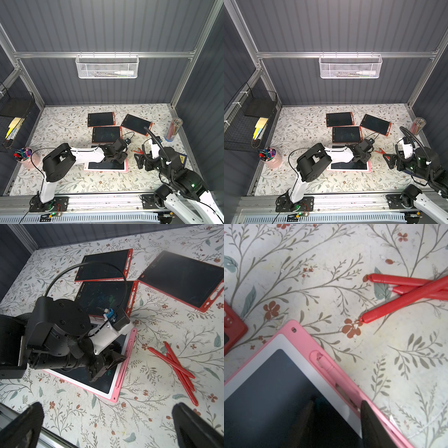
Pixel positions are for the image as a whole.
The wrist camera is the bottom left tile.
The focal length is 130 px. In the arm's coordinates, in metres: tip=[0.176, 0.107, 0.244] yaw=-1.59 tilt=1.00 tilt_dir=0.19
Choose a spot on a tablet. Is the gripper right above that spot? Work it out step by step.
Tablet: pixel (116, 392)
Spot straight below the gripper: (143, 413)
Error right in the picture ≈ -0.060 m
Error up in the picture ≈ 0.040 m
Picture right, in the arm's axes = (cos(yaw), sin(yaw)) = (cos(-1.59), sin(-1.59)) = (-0.019, -1.000)
Picture up, in the arm's axes = (-sin(yaw), cos(yaw)) = (1.000, -0.019)
Move = error right * picture right + error up * picture up = -0.060 * (-0.019, -1.000) + 0.040 * (1.000, -0.019) = (0.041, 0.059) m
New position = tip + move = (0.176, 0.107) + (0.041, 0.059) = (0.217, 0.166) m
Length of the move = sqrt(0.041^2 + 0.059^2) = 0.072 m
Lined up (within 0.02 m)? 0.072 >= 0.02, so no
